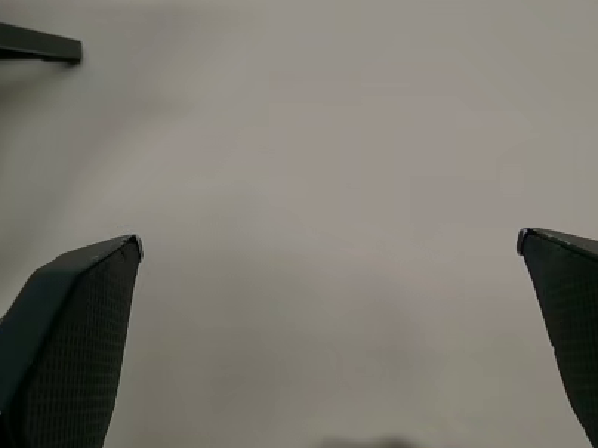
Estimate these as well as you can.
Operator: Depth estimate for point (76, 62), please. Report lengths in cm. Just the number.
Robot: 30.3
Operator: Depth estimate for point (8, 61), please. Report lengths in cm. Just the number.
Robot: 30.2
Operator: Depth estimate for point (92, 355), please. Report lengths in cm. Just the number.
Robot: 7.9
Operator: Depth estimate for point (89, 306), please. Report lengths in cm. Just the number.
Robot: 7.7
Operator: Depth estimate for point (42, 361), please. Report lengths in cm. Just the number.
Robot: 6.3
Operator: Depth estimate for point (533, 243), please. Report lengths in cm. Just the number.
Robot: 10.3
